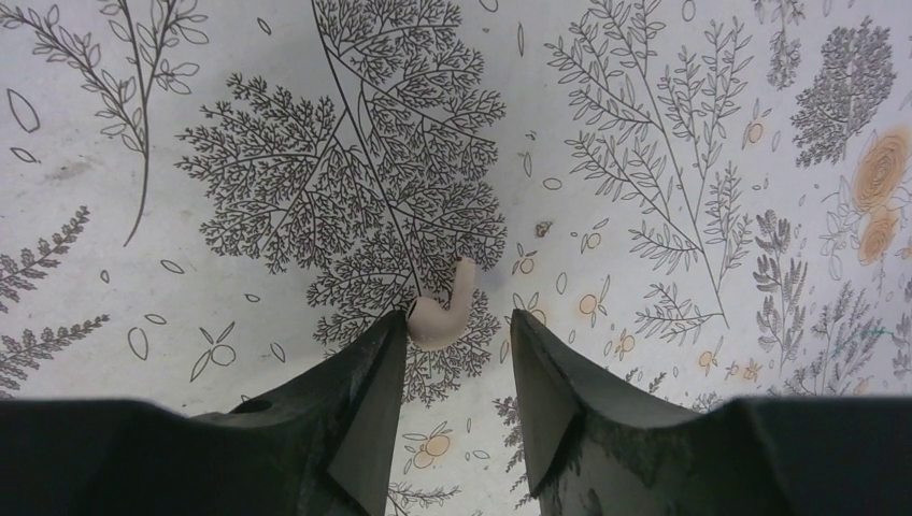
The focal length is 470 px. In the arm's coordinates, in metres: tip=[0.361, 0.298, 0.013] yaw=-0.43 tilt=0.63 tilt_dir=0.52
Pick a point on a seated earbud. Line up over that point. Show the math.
Seated earbud: at (435, 323)
Where the gripper would land: (450, 311)
Error right in the image ≈ -0.005 m
Error up in the image ≈ -0.003 m
Image right, in the arm's axes = (cos(yaw), sin(yaw)) = (cos(-0.43), sin(-0.43)) = (0.909, -0.417)
Image up, in the arm's axes = (-sin(yaw), cos(yaw)) = (0.417, 0.909)
Move = error right · image right + error up · image up = -0.005 · (0.909, -0.417) + (-0.003) · (0.417, 0.909) = (-0.006, -0.001) m
Target = tip + move = (0.361, 0.298) + (-0.006, -0.001) = (0.355, 0.297) m
Length of the move = √((-0.006)² + (-0.001)²) = 0.006 m
Lined up before moving (within 0.02 m)? 0.006 < 0.02, so yes
